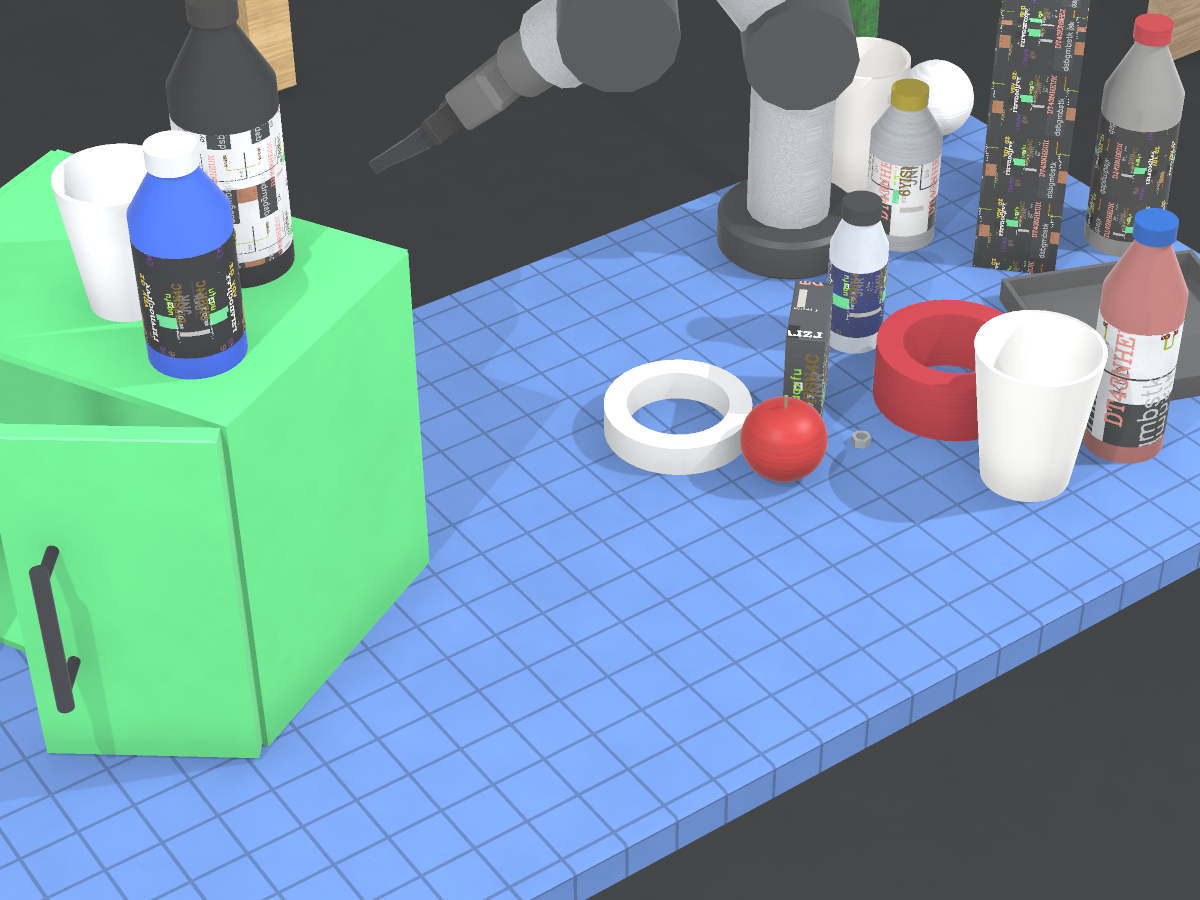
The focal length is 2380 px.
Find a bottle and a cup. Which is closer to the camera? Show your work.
Bottle: pixel (1135, 137), depth ~ 187.3 cm
Cup: pixel (1034, 415), depth ~ 163.4 cm
Compare the depths: 163.4 < 187.3
Closer: cup
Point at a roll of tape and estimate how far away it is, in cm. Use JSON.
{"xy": [922, 386], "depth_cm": 172.8}
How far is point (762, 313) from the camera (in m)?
1.882
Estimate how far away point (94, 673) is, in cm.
145.6
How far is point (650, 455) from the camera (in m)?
1.716
